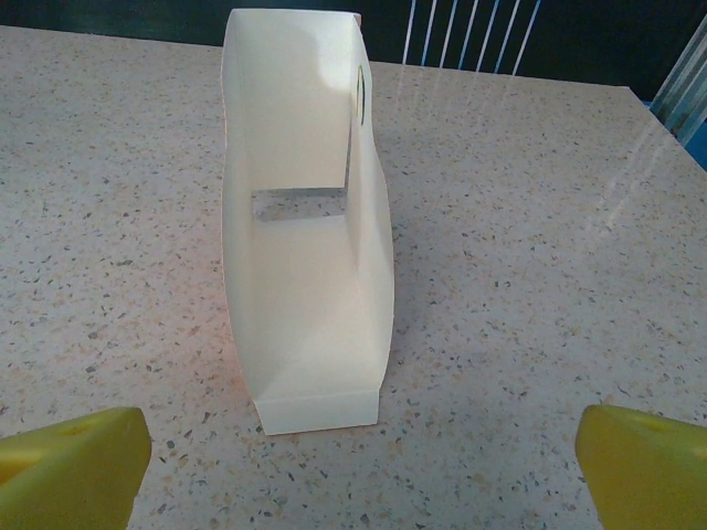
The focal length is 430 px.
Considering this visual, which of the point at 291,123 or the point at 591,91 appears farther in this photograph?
the point at 591,91

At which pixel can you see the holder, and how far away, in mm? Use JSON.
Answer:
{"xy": [310, 277], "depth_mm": 224}

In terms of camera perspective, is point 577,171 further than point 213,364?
Yes

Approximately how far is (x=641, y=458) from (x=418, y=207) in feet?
0.699

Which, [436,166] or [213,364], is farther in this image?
[436,166]

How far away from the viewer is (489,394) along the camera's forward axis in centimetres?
19.0

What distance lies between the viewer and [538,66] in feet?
1.395

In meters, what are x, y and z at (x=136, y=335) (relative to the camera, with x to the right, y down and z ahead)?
(-0.099, 0.030, 0.194)

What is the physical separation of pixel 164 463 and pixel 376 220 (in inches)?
4.68

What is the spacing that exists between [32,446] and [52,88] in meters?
0.357

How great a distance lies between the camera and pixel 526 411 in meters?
0.186

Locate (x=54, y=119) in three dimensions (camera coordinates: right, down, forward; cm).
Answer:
(-21.3, -10.6, 30.4)

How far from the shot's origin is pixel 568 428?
7.18 inches

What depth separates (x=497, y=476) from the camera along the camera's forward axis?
0.547 feet

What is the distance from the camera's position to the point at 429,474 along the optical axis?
6.50 inches

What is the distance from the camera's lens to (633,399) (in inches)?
7.67

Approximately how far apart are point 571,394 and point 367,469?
0.100m

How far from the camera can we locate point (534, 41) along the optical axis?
16.06 inches
